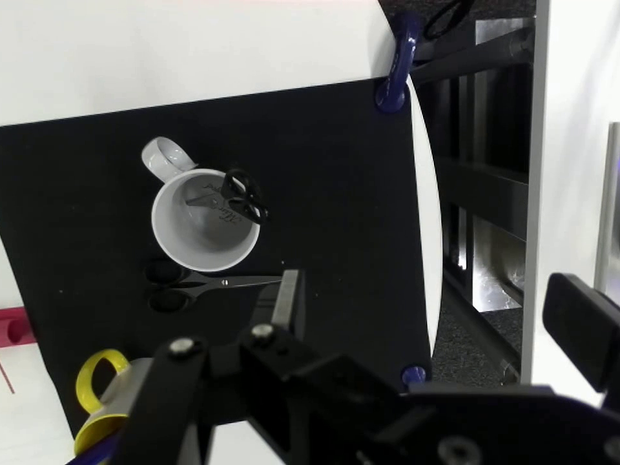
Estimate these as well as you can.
What distance is point column 379, row 24 from the camera at in inches? Answer: 17.8 in
Compute the depth of point column 265, row 243 in camera coordinates. I need it in inches. Answer: 20.1 in
Tell me how far into the scene the black mat at column 343, row 193 sits, measured from the camera. I need it in inches. Answer: 19.6 in
what is distance of the dark mug at column 203, row 222 to the camera
I need it in inches. Answer: 19.0 in
Please verify whether the lens is less than 7 in from point column 580, row 352. Answer: Yes
Please tell me the depth of point column 214, row 302 as seen from the camera. I need it in inches. Answer: 20.7 in
